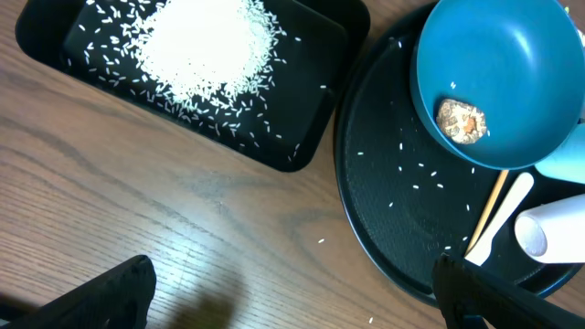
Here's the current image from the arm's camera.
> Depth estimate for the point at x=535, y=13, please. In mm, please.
325 mm
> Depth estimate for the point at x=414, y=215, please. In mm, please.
334 mm
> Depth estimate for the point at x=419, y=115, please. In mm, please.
320 mm
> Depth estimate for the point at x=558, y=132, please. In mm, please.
319 mm
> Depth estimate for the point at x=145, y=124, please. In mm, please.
294 mm
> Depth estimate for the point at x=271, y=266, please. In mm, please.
313 mm
